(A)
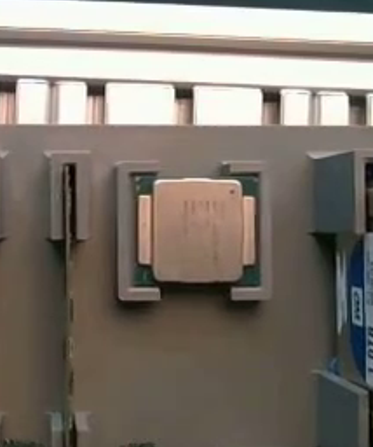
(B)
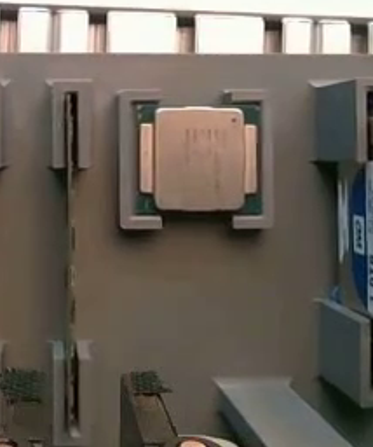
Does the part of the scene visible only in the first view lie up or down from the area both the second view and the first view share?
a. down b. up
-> b
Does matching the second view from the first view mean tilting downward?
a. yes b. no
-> a
